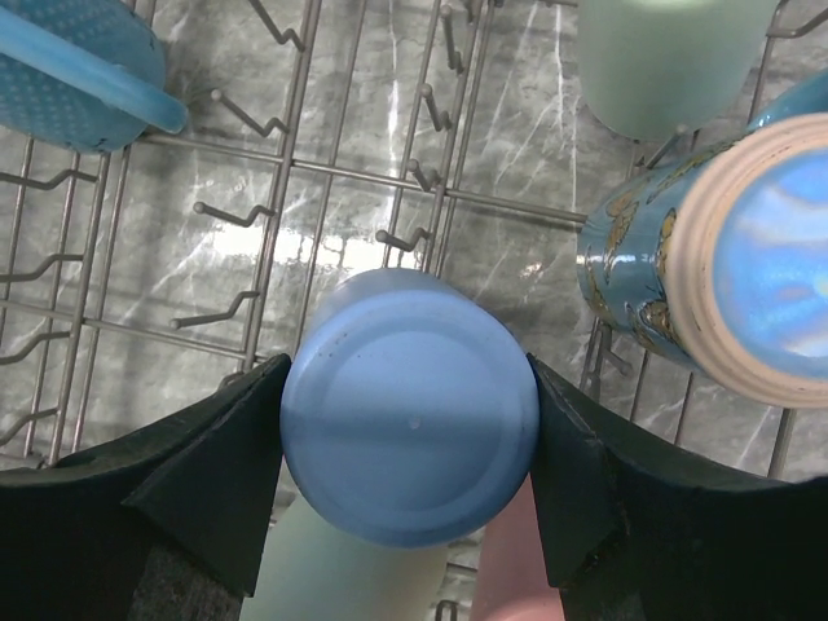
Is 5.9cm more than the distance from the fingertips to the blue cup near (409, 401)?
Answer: Yes
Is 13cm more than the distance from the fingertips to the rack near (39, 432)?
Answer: No
